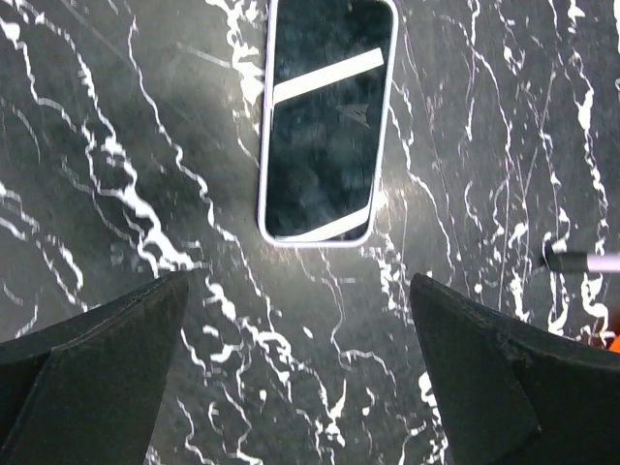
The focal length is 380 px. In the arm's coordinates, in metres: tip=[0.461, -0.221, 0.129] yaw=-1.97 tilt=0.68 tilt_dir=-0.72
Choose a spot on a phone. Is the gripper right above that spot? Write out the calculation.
Phone: at (330, 47)
Where the gripper would land: (261, 229)
Offset right in the picture ~ 0.041 m
Offset up in the picture ~ 0.107 m
Picture right, in the arm's axes = (cos(yaw), sin(yaw)) = (cos(-1.97), sin(-1.97)) = (-0.389, -0.921)
Picture up, in the arm's axes = (-sin(yaw), cos(yaw)) = (0.921, -0.389)
Move = offset right * picture right + offset up * picture up = 0.041 * (-0.389, -0.921) + 0.107 * (0.921, -0.389) = (0.083, -0.079) m
Target = tip + move = (0.461, -0.221) + (0.083, -0.079) = (0.544, -0.300) m
Length of the move = sqrt(0.083**2 + (-0.079)**2) = 0.115 m
Lined up (within 0.02 m)? 0.115 >= 0.02, so no
